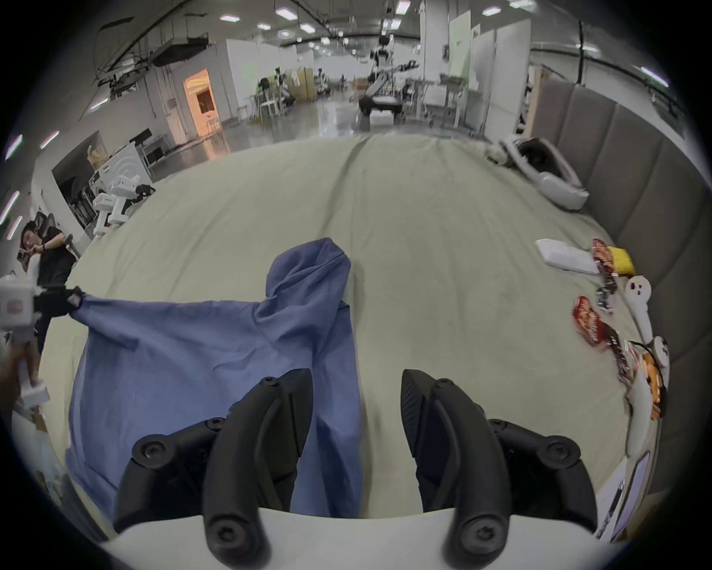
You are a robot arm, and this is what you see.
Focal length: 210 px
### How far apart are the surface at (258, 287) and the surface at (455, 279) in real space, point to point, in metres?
About 0.217 m.

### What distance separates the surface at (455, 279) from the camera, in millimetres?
About 214 mm.

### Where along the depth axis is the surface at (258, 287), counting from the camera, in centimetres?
About 22.0 cm.

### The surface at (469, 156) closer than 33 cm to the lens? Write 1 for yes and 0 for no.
0

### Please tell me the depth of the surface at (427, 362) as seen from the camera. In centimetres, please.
About 16.5 cm.

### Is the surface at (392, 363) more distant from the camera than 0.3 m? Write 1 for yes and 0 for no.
0

